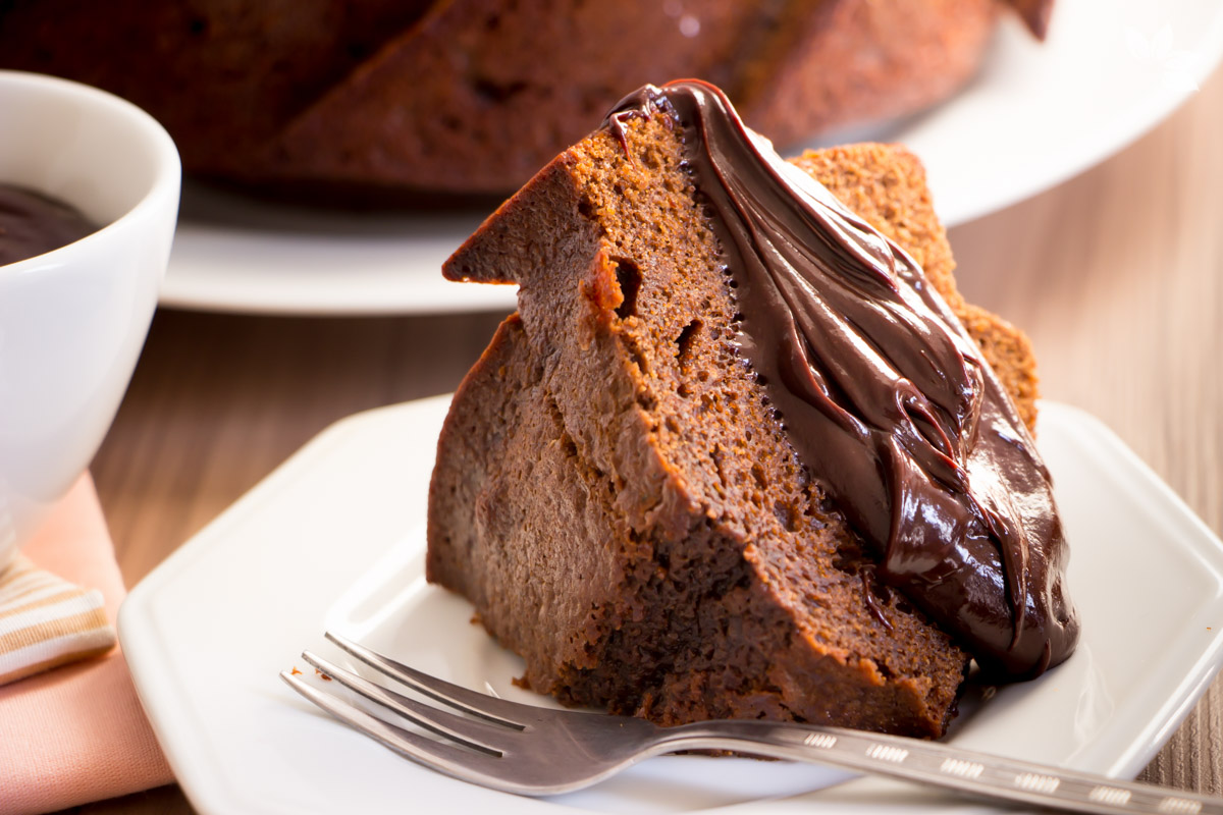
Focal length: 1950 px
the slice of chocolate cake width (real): 8.3 centimetres
